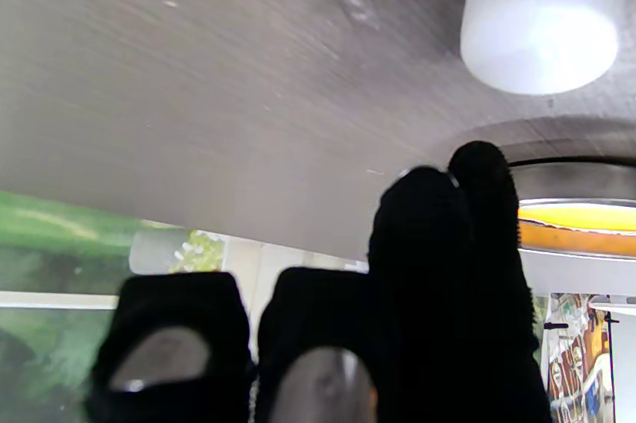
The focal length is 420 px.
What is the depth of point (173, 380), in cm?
7.3
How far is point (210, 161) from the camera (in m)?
0.213
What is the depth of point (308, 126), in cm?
16.4
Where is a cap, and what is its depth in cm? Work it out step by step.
Pixel: (543, 19)
Opposite edges: (462, 20), (624, 20)
Size in pixels = 624 - 462 = 162 px
Real size ≈ 3.0 cm
Distance from the camera = focal length * real size / size in pixels = 420 * 3.0 / 162 = 7.8 cm
